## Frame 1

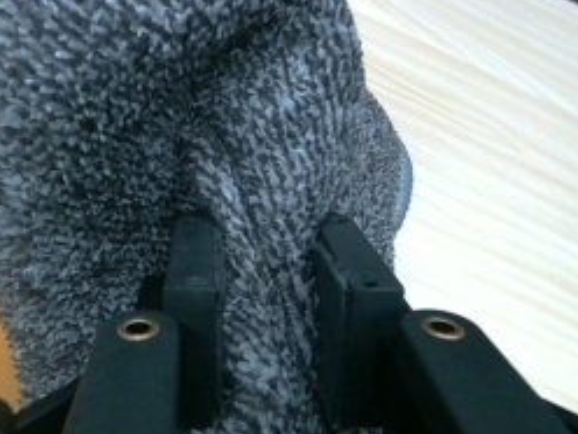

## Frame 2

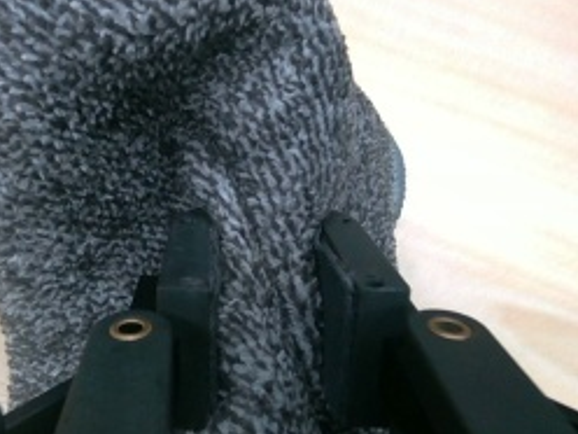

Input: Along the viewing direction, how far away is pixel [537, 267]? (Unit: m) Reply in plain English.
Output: Looking through the camera, pixel [537, 267] is about 0.203 m away.
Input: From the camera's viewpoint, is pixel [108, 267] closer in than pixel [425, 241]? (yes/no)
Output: Yes
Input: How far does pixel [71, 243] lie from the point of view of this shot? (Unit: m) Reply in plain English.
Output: By my estimate, pixel [71, 243] is 0.089 m from the camera.
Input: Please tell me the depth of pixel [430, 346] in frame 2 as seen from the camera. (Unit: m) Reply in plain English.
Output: From the lens, pixel [430, 346] in frame 2 is about 0.069 m away.
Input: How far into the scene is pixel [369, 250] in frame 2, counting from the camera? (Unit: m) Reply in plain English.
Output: The distance between the lens and pixel [369, 250] in frame 2 is 0.087 m.
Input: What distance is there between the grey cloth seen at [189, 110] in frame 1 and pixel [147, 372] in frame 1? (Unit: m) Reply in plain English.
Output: Taking depth into account, the grey cloth seen at [189, 110] in frame 1 and pixel [147, 372] in frame 1 are 0.049 m apart.
